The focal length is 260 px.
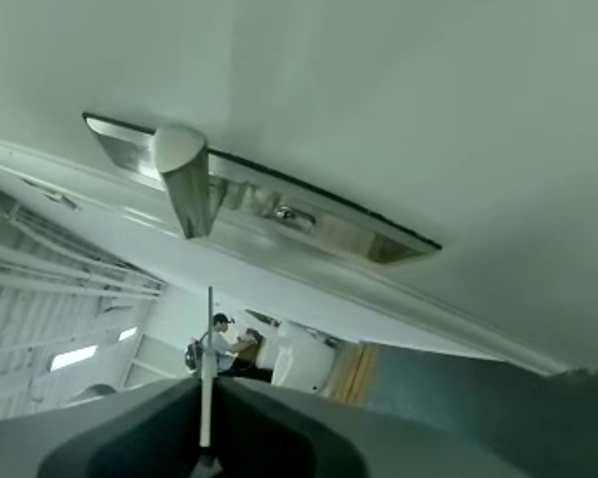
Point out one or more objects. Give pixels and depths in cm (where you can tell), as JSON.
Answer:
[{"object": "thin key", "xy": [205, 374]}, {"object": "lock plate", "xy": [261, 200], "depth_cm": 22.8}]

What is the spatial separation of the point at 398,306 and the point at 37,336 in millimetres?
2897

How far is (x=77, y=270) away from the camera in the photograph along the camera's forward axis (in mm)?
1779

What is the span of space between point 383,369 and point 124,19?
5.339 feet

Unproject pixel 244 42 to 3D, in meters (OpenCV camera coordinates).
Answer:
(-0.019, -0.090, 0.104)

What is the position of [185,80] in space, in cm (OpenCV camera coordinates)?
(-5.9, -9.2, 12.7)

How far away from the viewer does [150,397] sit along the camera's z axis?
73 millimetres

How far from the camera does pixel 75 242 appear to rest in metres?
1.682

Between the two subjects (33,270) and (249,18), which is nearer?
(249,18)

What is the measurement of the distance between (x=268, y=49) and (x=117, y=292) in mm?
3807

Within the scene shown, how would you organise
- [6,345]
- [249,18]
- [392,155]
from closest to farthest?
[249,18]
[392,155]
[6,345]

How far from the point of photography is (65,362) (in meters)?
1.906

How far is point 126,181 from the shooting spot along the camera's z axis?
0.283 meters

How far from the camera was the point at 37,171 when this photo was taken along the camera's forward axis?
0.277 m

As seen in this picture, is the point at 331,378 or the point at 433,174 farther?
the point at 331,378

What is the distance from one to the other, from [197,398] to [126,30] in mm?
180

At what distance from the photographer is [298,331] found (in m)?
2.282

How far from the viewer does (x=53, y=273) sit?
56.23 inches
